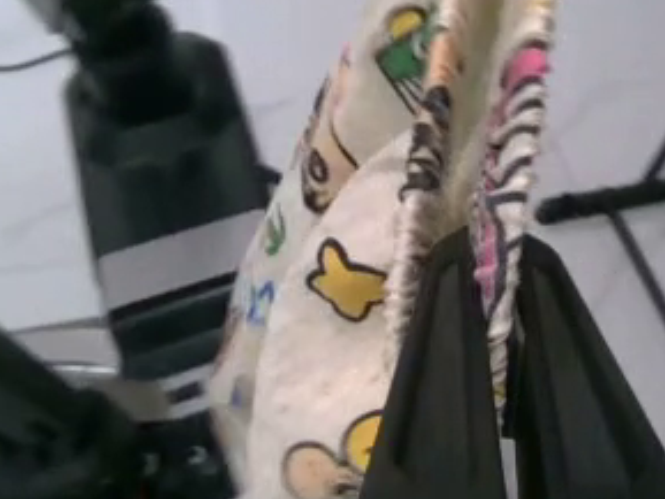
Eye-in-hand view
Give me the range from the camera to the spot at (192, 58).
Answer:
64.1 centimeters.
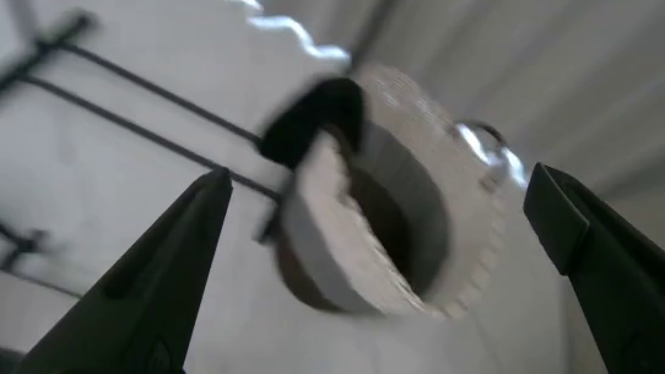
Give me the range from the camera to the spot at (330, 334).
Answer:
100.7 centimeters.
